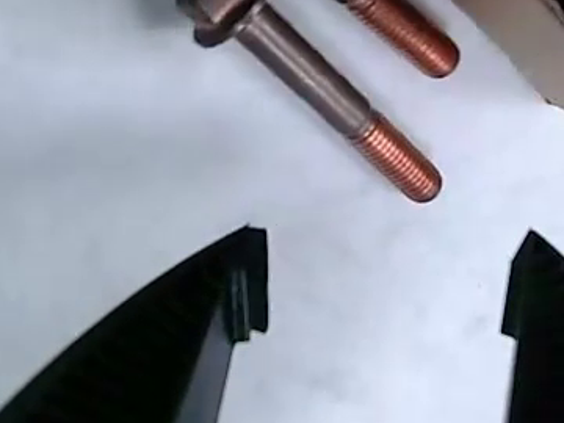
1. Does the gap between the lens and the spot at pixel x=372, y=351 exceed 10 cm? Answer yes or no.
Yes
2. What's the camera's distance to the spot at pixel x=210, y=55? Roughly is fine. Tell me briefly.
Roughly 15 cm from the viewpoint.
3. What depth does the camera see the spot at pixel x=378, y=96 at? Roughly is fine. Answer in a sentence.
It's 16 cm away.
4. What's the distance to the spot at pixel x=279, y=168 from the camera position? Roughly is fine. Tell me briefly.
16 cm or so.
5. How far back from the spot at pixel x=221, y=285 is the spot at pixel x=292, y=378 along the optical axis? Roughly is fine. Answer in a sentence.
My estimate is 7 cm.
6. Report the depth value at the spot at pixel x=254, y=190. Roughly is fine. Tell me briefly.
Roughly 16 cm from the viewpoint.
